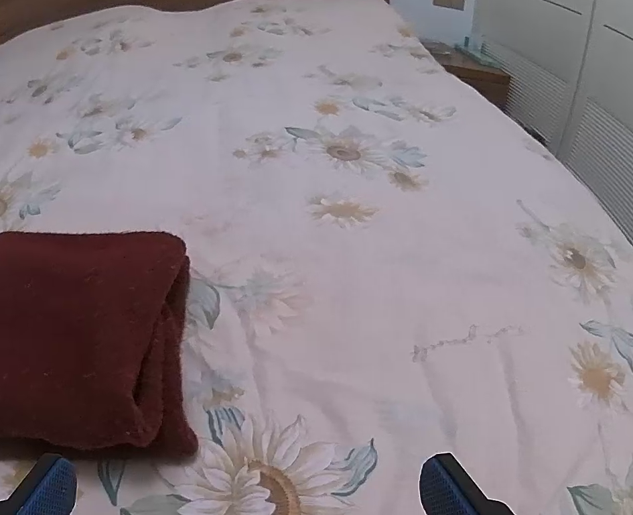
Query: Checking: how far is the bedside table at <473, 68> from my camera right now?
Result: Its depth is about 1.596 meters.
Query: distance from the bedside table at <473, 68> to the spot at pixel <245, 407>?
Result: Close to 1.777 meters.
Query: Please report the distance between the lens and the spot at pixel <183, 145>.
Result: Roughly 0.643 meters from the viewpoint.
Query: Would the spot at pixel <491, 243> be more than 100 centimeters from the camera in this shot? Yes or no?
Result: no
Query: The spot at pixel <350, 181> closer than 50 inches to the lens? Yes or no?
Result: yes
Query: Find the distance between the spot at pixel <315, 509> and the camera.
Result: Approximately 0.257 meters.
